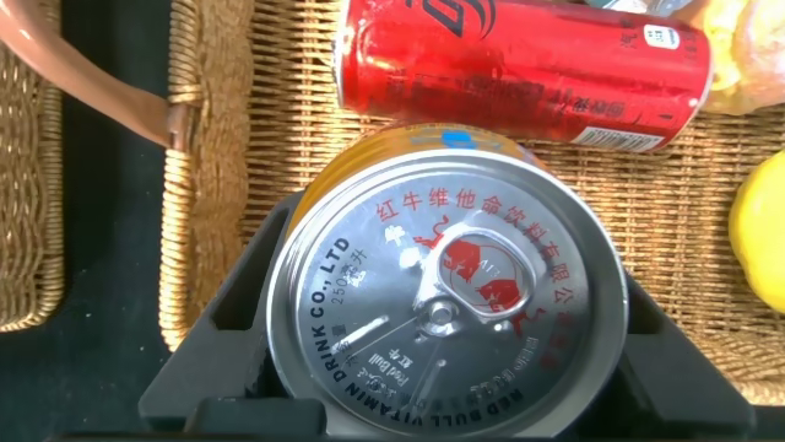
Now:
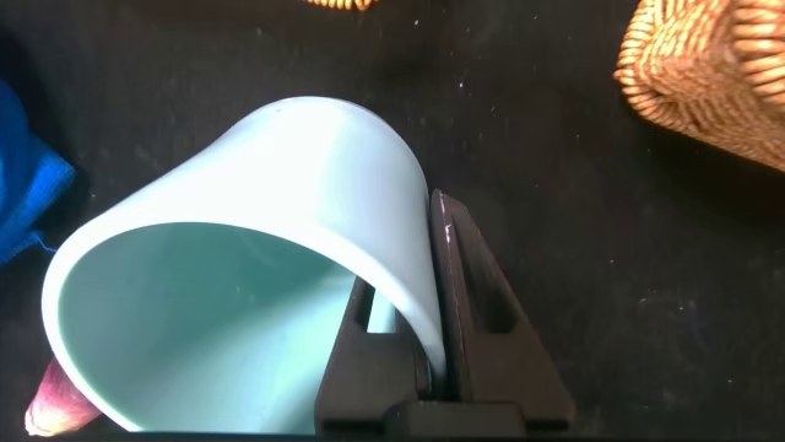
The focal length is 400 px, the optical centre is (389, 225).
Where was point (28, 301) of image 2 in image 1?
out of view
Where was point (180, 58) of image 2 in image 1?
out of view
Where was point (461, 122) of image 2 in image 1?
[142, 375]
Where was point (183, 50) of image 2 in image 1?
out of view
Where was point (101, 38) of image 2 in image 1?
out of view
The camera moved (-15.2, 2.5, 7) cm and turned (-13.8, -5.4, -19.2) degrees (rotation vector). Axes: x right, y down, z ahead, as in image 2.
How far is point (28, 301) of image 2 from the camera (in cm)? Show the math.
Same point in image 1: out of view, so can't triangulate
Depth by eye ≈ 20.6 cm
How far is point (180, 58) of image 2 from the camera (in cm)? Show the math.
Same point in image 1: out of view, so can't triangulate
Depth by eye ≈ 16.9 cm
